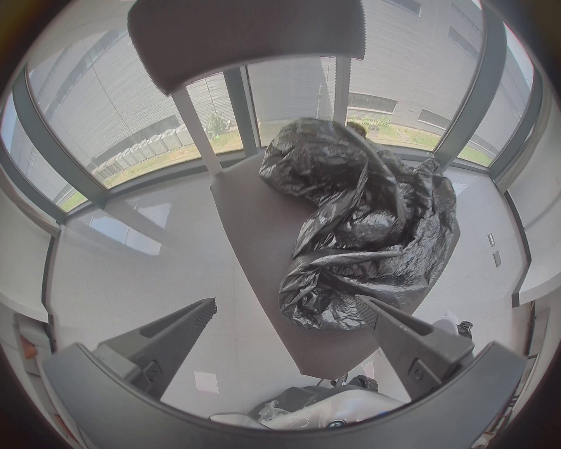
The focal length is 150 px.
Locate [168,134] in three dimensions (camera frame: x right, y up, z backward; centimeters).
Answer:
(-57.5, 46.7, -59.3)

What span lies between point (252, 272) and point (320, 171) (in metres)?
0.148

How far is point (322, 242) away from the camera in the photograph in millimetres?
162

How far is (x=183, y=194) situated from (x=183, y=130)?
34.7 centimetres

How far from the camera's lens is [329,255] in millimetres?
133

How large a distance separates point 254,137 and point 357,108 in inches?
21.80

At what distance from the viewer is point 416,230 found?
0.154m

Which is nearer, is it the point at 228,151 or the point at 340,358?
the point at 340,358

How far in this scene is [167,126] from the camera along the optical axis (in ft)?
1.813

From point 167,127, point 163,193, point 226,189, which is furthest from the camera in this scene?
point 163,193

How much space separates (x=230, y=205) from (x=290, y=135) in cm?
13.3

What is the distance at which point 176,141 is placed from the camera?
64.3 centimetres

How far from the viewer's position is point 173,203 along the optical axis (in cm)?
72.5

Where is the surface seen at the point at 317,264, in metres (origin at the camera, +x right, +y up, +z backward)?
(0.033, -0.035, -0.128)

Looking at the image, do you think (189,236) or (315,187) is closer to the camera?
(315,187)

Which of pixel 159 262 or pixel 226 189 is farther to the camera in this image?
pixel 159 262

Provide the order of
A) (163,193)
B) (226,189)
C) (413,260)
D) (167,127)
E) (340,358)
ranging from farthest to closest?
(163,193)
(167,127)
(226,189)
(413,260)
(340,358)

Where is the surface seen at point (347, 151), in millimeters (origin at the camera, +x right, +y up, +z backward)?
(76, 81, -150)

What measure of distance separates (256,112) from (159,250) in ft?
2.679

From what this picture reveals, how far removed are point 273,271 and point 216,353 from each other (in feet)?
1.864

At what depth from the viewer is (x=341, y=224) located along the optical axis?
0.163m

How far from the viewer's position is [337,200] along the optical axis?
151 millimetres

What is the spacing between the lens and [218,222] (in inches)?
26.69
